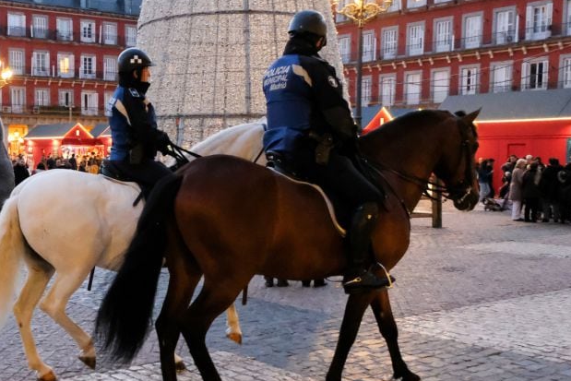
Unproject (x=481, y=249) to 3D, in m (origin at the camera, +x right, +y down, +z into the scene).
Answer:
(3.29, 1.01, 12.45)

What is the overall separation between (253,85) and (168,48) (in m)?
1.41

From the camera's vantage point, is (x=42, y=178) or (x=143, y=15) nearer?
(x=42, y=178)

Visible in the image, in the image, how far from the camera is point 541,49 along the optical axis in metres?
40.0

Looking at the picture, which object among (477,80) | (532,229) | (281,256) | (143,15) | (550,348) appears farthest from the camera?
(477,80)

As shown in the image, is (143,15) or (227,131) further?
(143,15)

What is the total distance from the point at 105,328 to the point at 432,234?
11350mm

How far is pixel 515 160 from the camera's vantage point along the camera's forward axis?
913 inches

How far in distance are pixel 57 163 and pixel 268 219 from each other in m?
18.1

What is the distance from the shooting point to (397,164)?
4.91 meters

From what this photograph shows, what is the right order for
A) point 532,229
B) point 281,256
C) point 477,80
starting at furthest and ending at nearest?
1. point 477,80
2. point 532,229
3. point 281,256

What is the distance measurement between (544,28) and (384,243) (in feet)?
128

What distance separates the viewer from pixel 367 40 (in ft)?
156

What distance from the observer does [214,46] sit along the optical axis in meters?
10.1

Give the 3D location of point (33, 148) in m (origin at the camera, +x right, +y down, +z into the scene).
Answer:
(-12.86, -2.13, 34.75)

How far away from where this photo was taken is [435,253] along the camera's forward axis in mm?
11840

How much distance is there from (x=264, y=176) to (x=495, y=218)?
15.9 m

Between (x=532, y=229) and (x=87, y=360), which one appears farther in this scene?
(x=532, y=229)

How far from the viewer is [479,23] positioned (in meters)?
42.6

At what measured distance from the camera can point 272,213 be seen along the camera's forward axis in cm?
407

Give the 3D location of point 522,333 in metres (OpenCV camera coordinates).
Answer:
(2.07, 1.26, 6.49)

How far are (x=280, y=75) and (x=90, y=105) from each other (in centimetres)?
5313

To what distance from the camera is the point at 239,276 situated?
13.1 feet
